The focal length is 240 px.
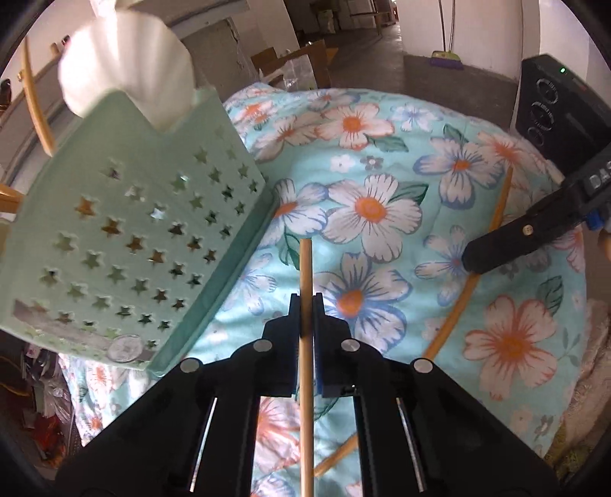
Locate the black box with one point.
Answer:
[554, 107]

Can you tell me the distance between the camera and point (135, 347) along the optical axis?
114 mm

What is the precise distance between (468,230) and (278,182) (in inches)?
5.53

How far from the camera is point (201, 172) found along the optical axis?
0.423ft

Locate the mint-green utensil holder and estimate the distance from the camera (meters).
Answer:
(126, 245), 0.096 meters

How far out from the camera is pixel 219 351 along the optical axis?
0.418 feet

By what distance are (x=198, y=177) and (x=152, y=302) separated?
83mm

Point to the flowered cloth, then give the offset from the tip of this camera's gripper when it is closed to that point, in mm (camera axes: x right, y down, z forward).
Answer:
(382, 214), offset (48, -53, 12)

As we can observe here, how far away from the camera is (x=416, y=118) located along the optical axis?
6.77 inches

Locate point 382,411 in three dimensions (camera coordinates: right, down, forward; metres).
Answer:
(0.019, 0.042, 0.046)

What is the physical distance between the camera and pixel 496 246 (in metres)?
0.08

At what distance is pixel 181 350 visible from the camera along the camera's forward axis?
5.34 inches

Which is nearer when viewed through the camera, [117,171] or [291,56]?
[117,171]

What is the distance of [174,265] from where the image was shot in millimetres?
129

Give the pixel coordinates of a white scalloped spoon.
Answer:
[126,73]

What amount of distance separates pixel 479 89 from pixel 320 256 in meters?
1.90

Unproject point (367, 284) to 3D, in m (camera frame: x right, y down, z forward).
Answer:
(0.035, 0.023, 0.129)

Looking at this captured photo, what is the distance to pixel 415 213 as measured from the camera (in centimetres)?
13.7

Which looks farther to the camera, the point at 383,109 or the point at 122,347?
the point at 383,109

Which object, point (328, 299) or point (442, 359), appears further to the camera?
point (328, 299)

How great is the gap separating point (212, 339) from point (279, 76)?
66.2 centimetres
